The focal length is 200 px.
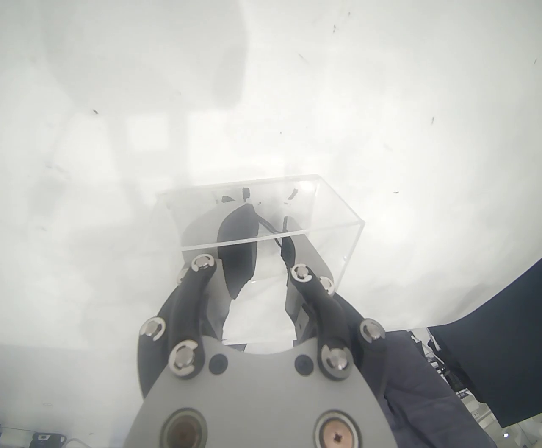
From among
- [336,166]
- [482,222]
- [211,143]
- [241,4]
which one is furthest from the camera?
[482,222]

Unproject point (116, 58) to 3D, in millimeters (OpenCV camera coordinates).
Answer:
(-53, -60, 68)

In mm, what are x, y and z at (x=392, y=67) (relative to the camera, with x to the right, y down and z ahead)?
(59, -71, 86)

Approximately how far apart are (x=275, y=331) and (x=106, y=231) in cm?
20.4

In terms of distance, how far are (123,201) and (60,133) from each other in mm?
37

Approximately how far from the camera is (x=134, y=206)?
10.4 cm

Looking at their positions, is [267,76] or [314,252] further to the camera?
[314,252]

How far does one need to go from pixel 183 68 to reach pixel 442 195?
0.18 meters

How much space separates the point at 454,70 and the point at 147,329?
181mm

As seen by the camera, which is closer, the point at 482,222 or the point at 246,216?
the point at 246,216

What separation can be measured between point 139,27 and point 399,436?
88.5cm

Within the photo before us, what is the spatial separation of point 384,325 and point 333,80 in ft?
1.15

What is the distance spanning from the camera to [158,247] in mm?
123

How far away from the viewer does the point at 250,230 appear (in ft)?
0.38

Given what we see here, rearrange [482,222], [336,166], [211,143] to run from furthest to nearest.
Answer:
[482,222]
[336,166]
[211,143]

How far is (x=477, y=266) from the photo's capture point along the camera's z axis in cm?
24.3

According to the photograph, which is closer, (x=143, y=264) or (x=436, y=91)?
(x=436, y=91)

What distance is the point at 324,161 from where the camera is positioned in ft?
0.36

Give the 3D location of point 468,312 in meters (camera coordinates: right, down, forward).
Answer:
(0.427, 0.181, 0.388)

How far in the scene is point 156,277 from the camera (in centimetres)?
13.9

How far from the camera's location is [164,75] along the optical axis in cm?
7.4

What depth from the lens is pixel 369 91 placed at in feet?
0.30

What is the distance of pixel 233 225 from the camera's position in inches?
4.42
